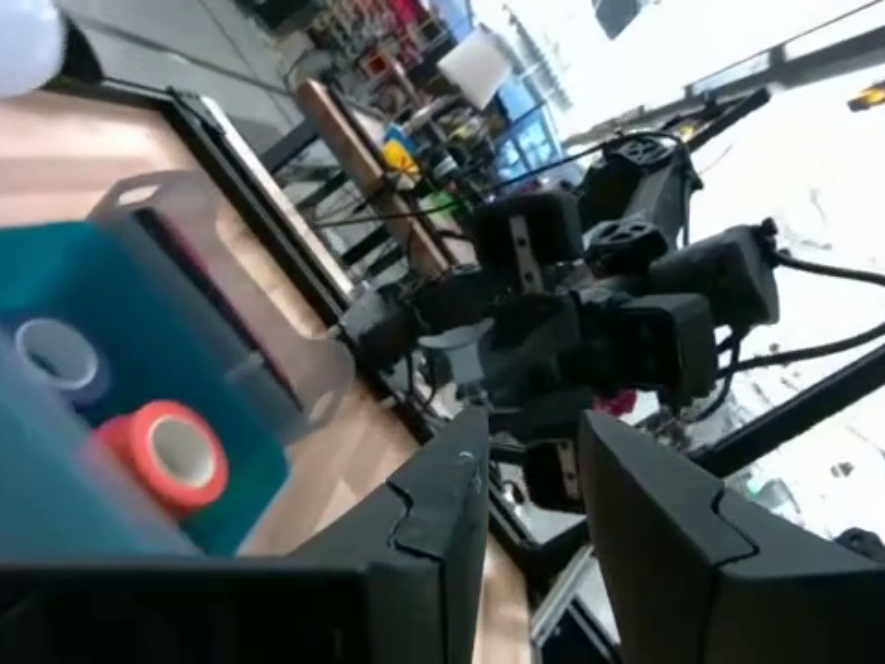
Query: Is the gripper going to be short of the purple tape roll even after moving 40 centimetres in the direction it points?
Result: no
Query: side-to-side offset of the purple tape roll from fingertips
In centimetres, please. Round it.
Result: left: 24 centimetres
